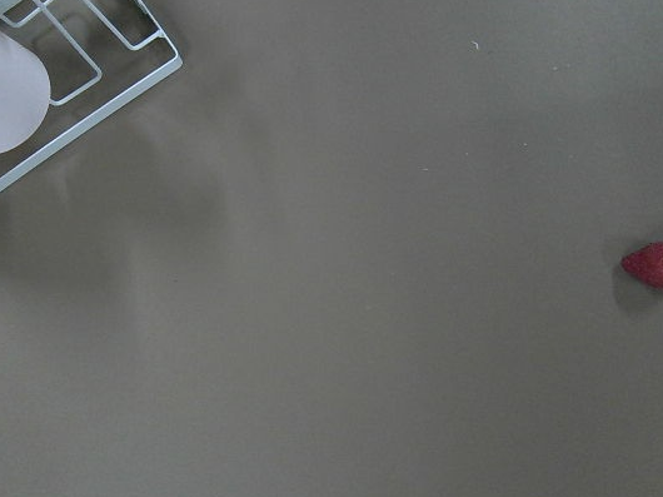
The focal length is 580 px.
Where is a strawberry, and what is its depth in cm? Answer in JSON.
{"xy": [653, 264], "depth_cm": 37.8}
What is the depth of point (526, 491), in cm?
38.1
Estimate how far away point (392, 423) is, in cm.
39.4
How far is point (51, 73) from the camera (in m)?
0.459
